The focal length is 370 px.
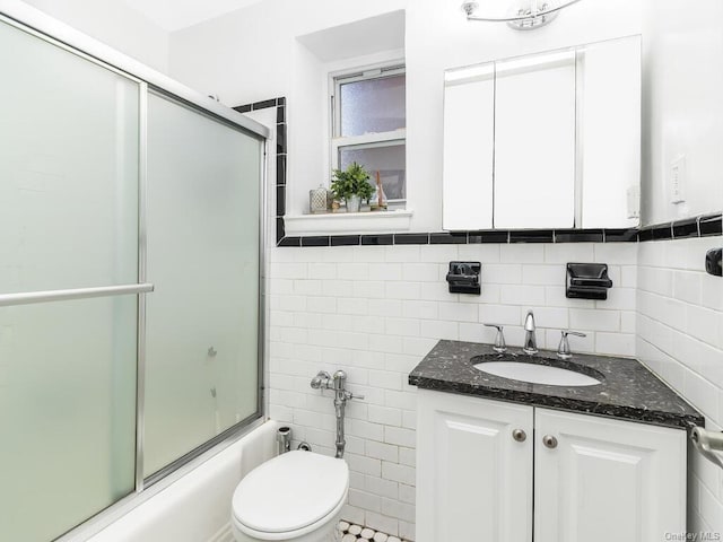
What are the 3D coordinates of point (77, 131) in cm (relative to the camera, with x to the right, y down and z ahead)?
(-84, -41, 110)

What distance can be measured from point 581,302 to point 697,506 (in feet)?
2.19

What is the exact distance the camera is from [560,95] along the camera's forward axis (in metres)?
1.25

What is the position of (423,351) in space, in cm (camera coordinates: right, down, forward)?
(26, 35, 159)

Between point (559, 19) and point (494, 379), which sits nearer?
point (494, 379)

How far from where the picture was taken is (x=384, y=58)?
6.24 ft

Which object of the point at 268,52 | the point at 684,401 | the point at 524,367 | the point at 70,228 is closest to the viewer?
the point at 684,401

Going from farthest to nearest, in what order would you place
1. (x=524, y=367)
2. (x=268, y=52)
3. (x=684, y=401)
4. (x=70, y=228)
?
(x=268, y=52) → (x=524, y=367) → (x=70, y=228) → (x=684, y=401)

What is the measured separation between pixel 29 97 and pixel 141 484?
124 cm

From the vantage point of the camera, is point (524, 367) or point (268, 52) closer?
point (524, 367)

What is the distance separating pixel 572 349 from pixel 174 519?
1.54 metres

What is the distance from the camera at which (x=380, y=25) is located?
1714mm

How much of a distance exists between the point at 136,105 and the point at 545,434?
1.63 meters

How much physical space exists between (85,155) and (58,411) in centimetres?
76

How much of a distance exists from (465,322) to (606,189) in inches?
26.7

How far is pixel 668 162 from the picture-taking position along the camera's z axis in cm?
104

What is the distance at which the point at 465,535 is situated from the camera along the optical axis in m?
1.07

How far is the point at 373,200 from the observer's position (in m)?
1.87

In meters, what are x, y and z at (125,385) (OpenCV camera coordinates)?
(-0.79, 0.39, 1.24)

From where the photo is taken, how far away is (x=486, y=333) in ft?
4.84

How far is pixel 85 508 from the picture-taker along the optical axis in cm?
112

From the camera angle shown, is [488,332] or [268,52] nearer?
[488,332]

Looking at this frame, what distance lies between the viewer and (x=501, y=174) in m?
1.33
